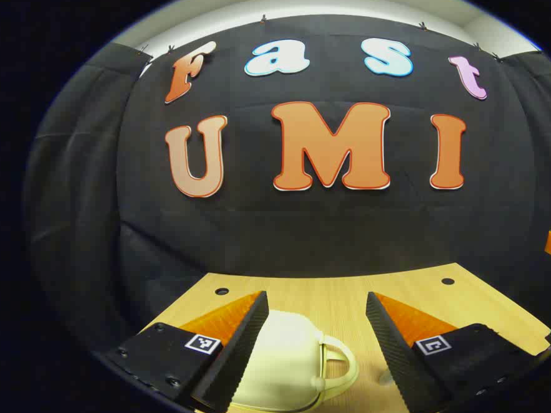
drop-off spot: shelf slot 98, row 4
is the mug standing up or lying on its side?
it looks like it's lying on its side.
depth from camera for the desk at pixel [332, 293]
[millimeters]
610
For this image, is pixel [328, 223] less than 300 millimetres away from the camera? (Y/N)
N
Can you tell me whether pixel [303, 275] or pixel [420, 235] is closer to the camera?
pixel [420, 235]
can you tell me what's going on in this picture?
a gripper with two fingers is reaching toward a pale mug on a wooden table, with colourful letters on a black cloth behind it.
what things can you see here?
a mug, a wooden table, letters on a black cloth, gripper fingers
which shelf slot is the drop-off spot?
slot 98
